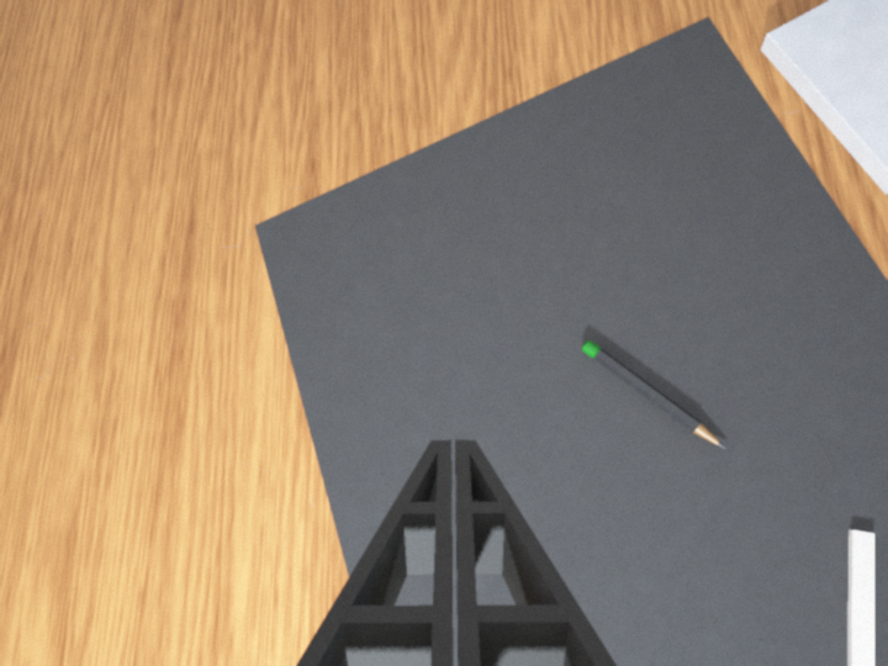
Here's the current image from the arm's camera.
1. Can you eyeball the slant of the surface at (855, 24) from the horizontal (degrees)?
0
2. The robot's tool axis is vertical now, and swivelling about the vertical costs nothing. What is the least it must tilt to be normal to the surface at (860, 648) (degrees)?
0
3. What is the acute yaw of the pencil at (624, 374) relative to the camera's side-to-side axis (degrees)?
42
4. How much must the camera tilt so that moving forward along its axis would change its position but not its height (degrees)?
69
